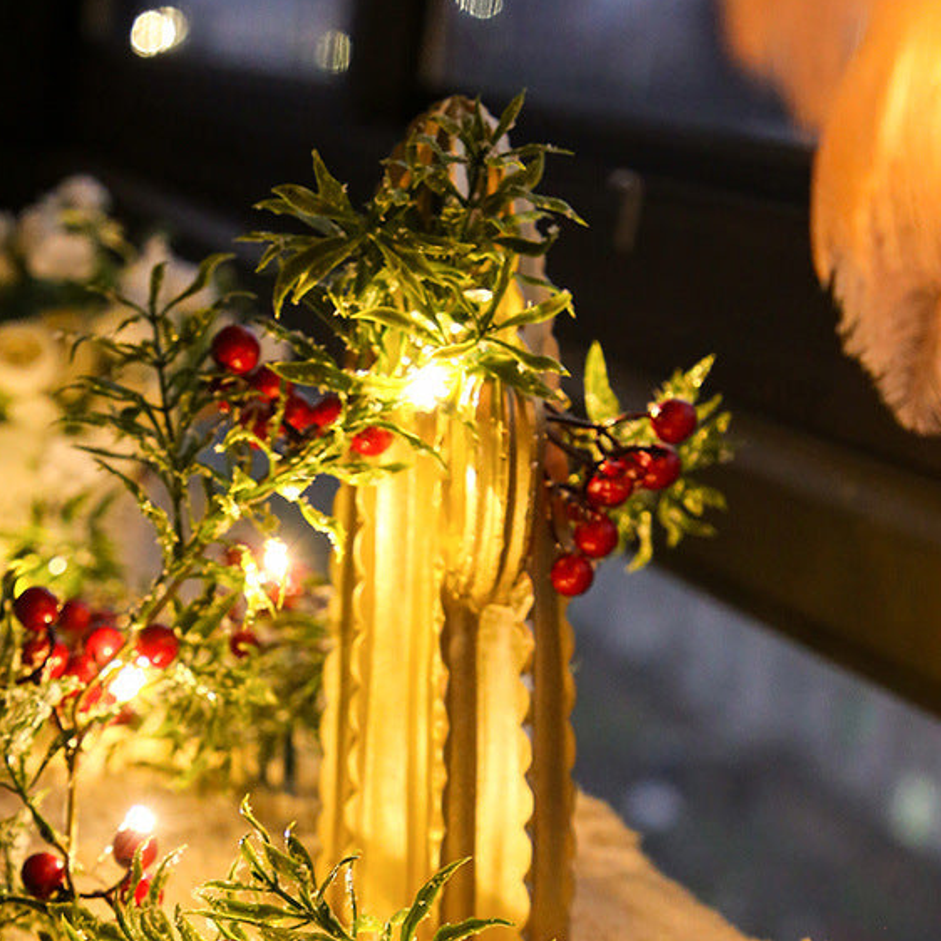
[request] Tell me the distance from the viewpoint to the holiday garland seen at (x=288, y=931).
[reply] 23.3in.
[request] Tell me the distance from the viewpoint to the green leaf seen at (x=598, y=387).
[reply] 27.4in.
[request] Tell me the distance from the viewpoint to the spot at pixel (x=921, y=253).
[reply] 29.8in.
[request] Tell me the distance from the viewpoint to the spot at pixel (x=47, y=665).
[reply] 26.8in.
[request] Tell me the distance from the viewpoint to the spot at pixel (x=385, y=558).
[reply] 27.2in.
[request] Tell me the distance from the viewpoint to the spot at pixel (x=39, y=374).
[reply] 36.4in.
